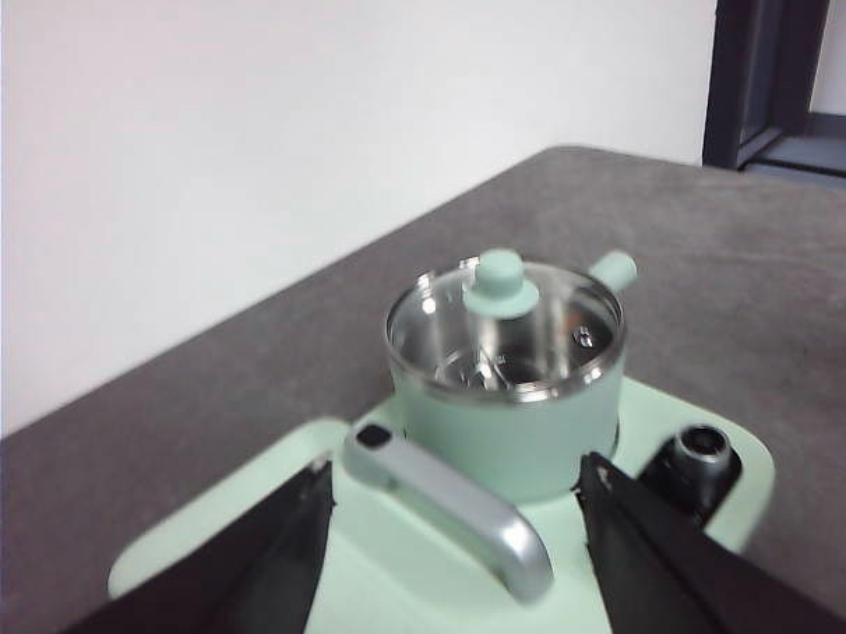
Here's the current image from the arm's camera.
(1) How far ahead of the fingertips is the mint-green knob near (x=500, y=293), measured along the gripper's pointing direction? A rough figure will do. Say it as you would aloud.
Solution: Twenty-seven centimetres
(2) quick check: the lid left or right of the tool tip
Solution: Right
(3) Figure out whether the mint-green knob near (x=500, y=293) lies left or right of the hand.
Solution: Right
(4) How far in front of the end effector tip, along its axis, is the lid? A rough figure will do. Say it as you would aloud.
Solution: Thirty-four centimetres
